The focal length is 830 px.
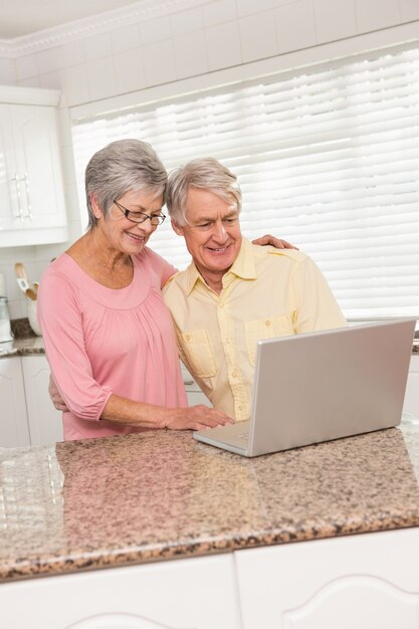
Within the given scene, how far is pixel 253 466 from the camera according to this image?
1.53 m

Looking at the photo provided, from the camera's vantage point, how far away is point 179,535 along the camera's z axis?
49.1 inches

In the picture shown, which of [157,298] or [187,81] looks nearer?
[157,298]

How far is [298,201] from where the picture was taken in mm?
3871

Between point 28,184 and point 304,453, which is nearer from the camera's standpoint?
point 304,453

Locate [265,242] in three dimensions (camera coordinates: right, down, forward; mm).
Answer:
(152, -194, 2227)

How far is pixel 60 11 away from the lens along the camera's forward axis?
4.09 m

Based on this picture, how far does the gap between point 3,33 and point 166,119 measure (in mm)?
1012

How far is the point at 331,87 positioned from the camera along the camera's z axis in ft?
12.1

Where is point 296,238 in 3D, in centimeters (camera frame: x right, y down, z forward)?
(41, -36, 391)

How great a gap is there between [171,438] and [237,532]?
0.58 meters

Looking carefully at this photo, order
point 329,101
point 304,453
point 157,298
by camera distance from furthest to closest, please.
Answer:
point 329,101 → point 157,298 → point 304,453

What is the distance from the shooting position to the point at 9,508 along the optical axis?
57.4 inches

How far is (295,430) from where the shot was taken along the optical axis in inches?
61.8

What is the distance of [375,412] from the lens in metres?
1.64

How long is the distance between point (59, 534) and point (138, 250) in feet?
3.01

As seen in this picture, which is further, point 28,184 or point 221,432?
point 28,184

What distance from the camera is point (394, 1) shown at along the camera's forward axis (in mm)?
3445

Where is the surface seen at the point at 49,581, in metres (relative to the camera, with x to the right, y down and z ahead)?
(-0.24, 0.41, 1.26)

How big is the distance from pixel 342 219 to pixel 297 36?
2.75ft

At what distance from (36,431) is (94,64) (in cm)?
194

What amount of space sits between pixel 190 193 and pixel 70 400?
0.57m

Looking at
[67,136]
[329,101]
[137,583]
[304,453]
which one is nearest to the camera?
[137,583]
